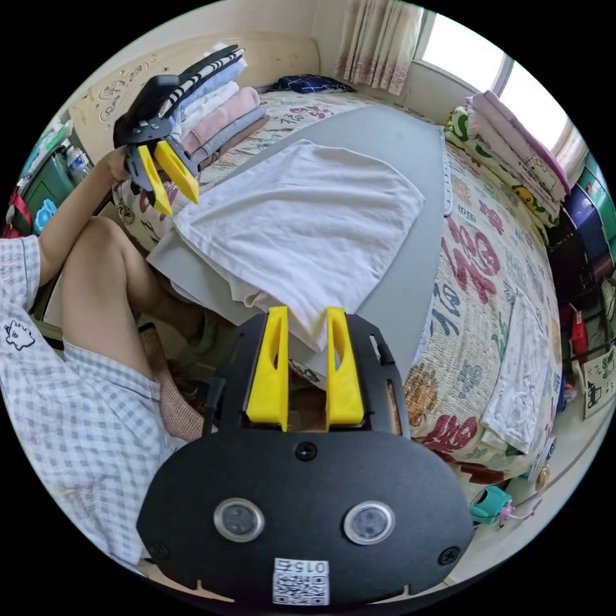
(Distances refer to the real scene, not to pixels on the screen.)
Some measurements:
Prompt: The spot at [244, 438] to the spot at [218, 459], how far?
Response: 0.4 in

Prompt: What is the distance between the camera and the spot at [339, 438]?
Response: 1.9 in

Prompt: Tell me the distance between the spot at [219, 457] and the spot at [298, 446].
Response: 1.0 in

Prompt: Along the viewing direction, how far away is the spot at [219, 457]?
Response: 1.6 in

